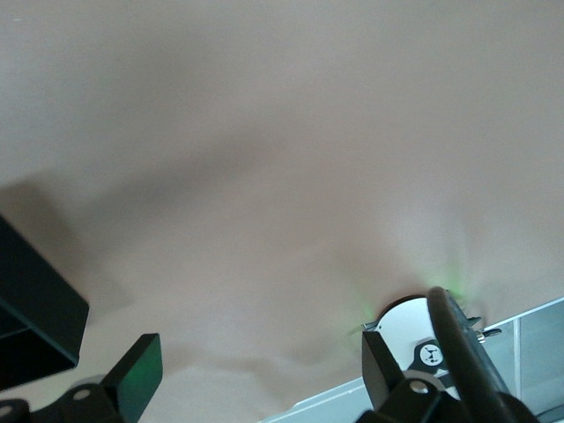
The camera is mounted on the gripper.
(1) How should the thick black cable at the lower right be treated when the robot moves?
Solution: Keep it free of snags and avoid pulling or bending it sharply.
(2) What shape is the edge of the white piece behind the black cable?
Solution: Its visible edge is rounded, like part of a circle.
(3) Say the depth of the point at column 35, row 327. (in mm) No need to be exact.
Solution: 419 millimeters
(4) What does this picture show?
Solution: It shows a plain, pale surface with soft shadows and a faint green glow, with dark gripper parts, a black cable and a white rounded piece along the lower edge, a black angular object at the left, and pale blue-grey panels at the lower right.
